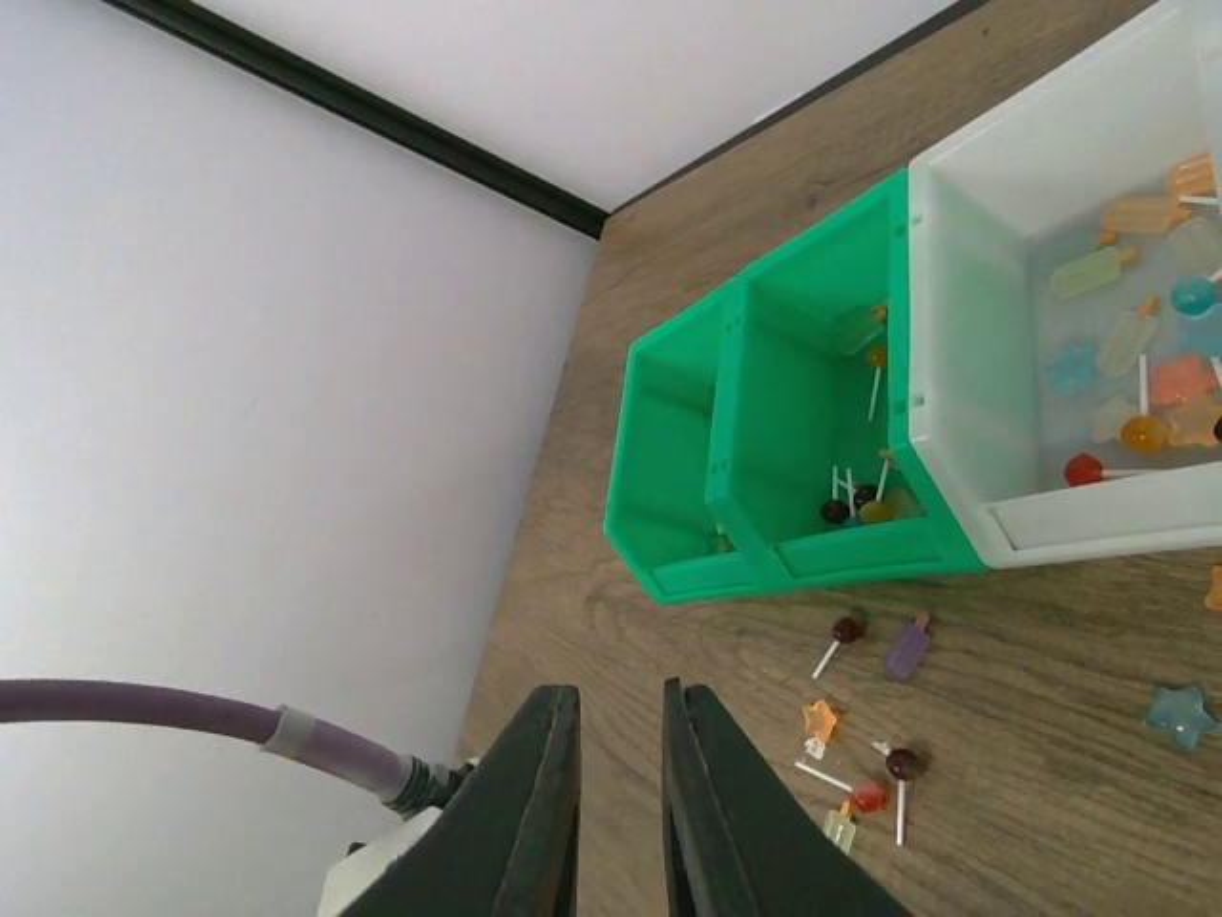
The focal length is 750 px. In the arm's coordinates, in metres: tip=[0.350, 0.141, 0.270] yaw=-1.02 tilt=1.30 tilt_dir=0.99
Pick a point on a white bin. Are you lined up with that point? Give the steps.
White bin: at (1110, 119)
Going straight down, the gripper lands: right of the picture
Offset right in the picture ≈ 0.054 m, ignoring height (the point only appears left of the landing spot because of the viewpoint)
Offset up in the picture ≈ 0.257 m
Picture right, in the arm's axes = (cos(yaw), sin(yaw)) = (cos(-1.02), sin(-1.02)) = (0.523, -0.852)
Picture up, in the arm's axes = (-sin(yaw), cos(yaw)) = (0.852, 0.523)
Move = offset right · picture right + offset up · picture up = 0.054 · (0.523, -0.852) + 0.257 · (0.852, 0.523) = (0.247, 0.088) m
Target = tip + move = (0.350, 0.141) + (0.247, 0.088) = (0.597, 0.229) m
Length of the move = √(0.247² + 0.088²) = 0.262 m
Lined up (within 0.02 m)? 0.262 ≥ 0.02, so no
